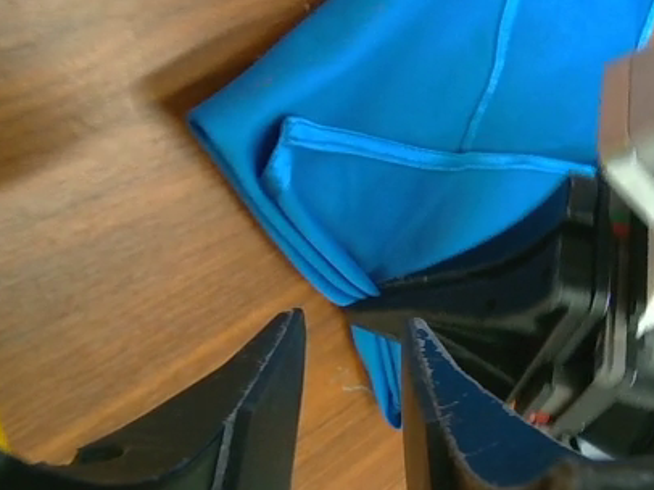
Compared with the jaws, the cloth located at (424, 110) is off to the right.
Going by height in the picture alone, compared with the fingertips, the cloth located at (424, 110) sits higher.
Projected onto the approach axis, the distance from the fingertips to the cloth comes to 0.139 metres.
